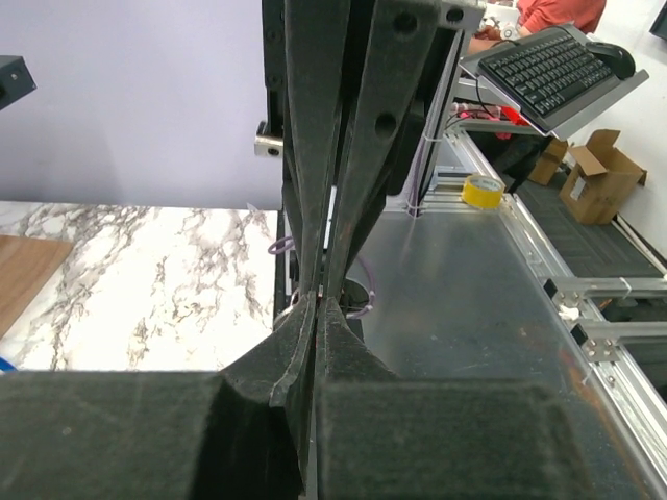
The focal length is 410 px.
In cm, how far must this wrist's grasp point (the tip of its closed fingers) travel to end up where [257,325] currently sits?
54.3

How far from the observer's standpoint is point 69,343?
60.7 cm

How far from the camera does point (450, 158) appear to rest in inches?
46.29

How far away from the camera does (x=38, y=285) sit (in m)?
0.67

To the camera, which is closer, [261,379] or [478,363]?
[261,379]

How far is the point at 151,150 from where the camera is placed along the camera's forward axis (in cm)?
82.2

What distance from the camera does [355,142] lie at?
0.15 meters

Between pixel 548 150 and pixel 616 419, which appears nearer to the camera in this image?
pixel 616 419

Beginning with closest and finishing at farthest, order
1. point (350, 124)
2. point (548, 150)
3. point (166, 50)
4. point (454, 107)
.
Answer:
point (350, 124) < point (166, 50) < point (454, 107) < point (548, 150)

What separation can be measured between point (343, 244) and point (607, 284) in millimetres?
839

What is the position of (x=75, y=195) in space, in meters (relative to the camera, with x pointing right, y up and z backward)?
(-0.561, 0.128, -0.869)

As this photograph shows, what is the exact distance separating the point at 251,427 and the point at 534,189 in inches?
118.65

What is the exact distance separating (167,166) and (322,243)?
0.79m

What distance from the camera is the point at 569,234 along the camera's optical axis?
2.37 metres

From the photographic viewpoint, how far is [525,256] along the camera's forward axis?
0.88 m

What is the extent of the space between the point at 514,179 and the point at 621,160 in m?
1.19

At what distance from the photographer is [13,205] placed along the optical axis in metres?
0.82

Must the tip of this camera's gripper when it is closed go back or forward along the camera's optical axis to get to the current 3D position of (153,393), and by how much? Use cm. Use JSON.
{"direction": "back", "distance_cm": 11.6}

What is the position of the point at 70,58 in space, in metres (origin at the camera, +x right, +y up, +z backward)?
(-0.456, 0.337, -0.693)

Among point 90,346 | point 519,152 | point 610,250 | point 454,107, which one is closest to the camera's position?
point 90,346

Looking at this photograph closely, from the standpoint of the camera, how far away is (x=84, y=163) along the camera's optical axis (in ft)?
2.70

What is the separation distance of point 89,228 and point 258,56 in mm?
465

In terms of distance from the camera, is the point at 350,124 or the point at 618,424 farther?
the point at 618,424

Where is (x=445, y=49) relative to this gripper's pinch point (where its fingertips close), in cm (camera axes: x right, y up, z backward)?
(4.8, 9.8, -0.7)

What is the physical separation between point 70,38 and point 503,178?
1.50 metres

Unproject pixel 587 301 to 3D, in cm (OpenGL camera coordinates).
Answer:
(48.5, -9.0, -78.2)

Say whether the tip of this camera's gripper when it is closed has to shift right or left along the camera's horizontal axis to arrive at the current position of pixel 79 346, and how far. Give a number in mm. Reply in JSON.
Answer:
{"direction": "left", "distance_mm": 378}
